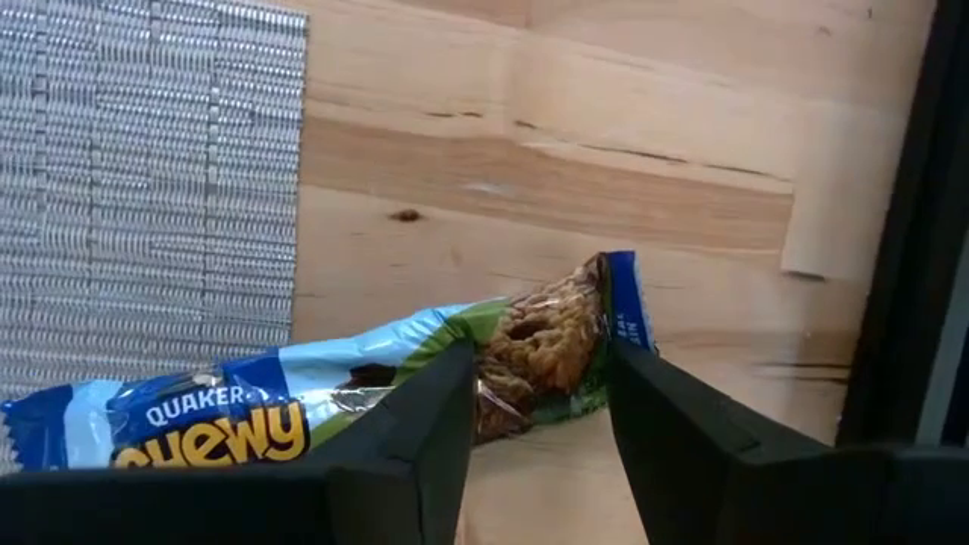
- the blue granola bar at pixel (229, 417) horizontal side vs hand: Left
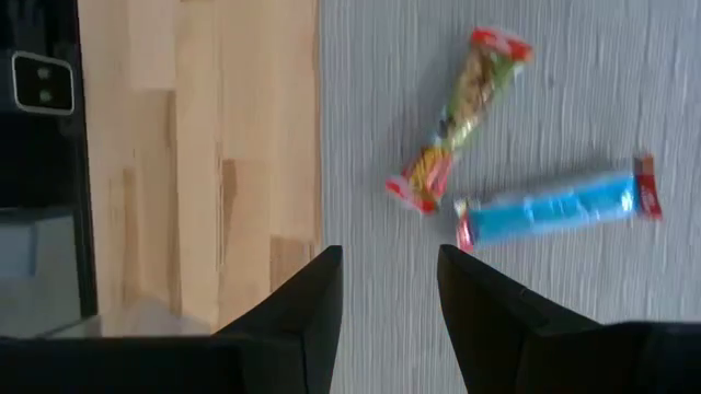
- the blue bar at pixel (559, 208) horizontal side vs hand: Right
